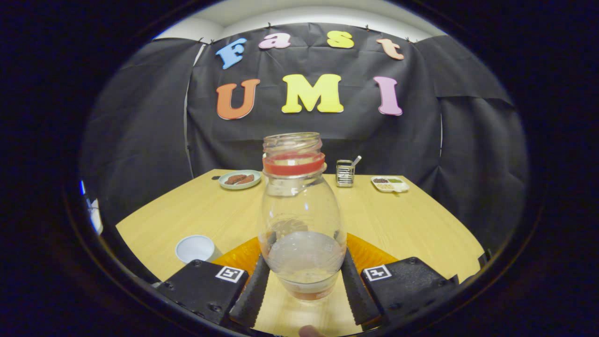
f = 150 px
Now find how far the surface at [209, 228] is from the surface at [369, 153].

78.2 centimetres.

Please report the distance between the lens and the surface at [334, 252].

8.3 centimetres.

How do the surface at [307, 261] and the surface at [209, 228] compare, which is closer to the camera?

The surface at [307, 261].

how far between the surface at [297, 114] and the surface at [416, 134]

68.3 centimetres.

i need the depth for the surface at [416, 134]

67.1 centimetres.

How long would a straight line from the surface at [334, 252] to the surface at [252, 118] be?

90.5 centimetres.

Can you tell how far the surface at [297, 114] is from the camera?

76.6 centimetres.

